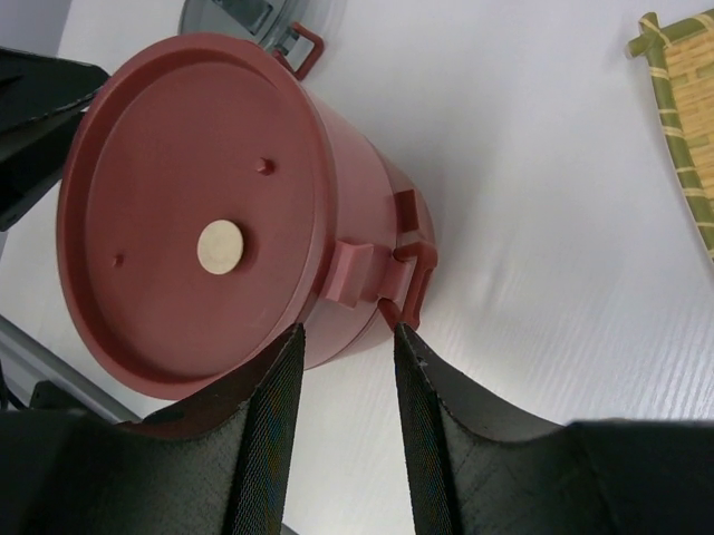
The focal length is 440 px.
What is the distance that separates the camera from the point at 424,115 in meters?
0.307

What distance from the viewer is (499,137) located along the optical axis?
0.934ft

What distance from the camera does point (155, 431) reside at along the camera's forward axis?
0.061 metres

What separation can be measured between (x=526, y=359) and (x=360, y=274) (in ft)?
0.533

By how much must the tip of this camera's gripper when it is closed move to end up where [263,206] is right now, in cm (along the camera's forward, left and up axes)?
(1.5, 3.1, 4.4)

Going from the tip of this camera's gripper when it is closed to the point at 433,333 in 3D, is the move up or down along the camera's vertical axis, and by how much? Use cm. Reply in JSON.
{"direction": "down", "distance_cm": 2.2}

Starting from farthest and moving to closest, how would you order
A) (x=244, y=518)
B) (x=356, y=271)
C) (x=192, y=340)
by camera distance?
(x=192, y=340)
(x=356, y=271)
(x=244, y=518)

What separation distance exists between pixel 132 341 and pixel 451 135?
0.231m

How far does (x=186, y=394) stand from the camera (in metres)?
0.167

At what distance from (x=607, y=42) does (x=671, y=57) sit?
0.139 feet

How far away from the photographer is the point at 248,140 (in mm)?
169

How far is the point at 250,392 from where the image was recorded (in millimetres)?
89

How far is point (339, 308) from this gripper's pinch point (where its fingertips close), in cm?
2.2

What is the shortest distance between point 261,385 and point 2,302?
567mm

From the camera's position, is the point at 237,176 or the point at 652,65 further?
the point at 652,65

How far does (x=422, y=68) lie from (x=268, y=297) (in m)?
0.229

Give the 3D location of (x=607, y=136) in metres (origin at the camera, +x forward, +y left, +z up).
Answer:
(0.259, -0.150, 0.081)

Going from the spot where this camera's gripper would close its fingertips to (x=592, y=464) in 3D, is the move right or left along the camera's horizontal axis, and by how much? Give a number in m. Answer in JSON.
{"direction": "right", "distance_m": 0.023}

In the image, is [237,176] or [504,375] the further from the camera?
[504,375]

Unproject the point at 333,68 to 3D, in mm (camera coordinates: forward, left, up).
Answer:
(340, 19, 158)

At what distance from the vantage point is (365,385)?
312 mm

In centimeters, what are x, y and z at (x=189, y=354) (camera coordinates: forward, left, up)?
(17.5, 6.7, -3.4)

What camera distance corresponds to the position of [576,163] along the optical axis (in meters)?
0.265

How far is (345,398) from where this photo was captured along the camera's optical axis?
0.318 meters

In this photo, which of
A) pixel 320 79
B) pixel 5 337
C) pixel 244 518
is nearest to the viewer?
pixel 244 518

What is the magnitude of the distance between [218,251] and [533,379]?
8.04 inches

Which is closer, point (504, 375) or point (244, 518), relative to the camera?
point (244, 518)
